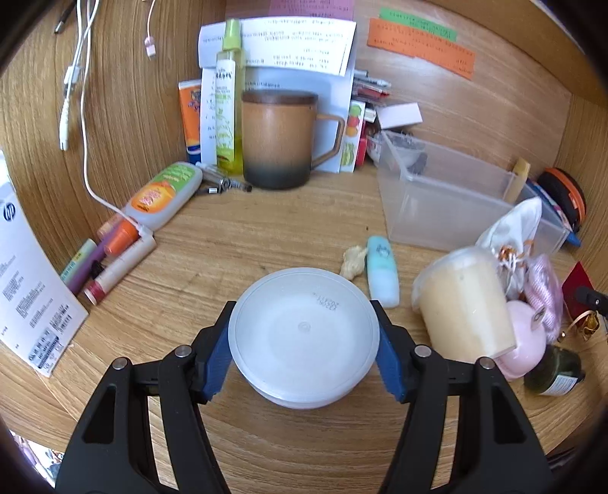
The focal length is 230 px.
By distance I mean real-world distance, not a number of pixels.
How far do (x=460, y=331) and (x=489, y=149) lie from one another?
18.84 inches

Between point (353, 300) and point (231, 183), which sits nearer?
point (353, 300)

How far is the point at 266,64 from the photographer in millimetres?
210

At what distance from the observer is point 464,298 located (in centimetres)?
10.9

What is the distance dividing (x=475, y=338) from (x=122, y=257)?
0.258 m

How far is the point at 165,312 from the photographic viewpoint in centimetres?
13.9

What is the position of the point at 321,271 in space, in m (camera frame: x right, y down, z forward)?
(0.008, 0.012, 0.111)

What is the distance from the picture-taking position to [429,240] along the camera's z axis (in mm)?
216

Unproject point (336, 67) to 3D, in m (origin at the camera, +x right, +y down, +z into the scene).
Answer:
(0.034, -0.186, 0.189)

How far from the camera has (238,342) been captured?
0.086 meters

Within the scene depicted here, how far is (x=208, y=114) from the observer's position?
0.257m

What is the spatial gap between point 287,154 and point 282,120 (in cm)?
3.9

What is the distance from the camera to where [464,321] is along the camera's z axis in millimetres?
105

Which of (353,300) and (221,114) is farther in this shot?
(221,114)

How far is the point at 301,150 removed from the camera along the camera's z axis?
0.241 m

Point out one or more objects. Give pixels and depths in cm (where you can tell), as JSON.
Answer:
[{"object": "brown mug", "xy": [277, 141], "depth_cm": 22.5}, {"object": "round white lidded container", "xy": [304, 346], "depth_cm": 8.9}, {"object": "clear plastic bin", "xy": [437, 198]}, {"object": "cream tub", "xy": [464, 304], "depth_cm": 10.8}, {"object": "pink jar", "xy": [524, 342]}, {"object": "green bottle", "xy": [555, 369]}]

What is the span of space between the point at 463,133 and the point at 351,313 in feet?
1.544
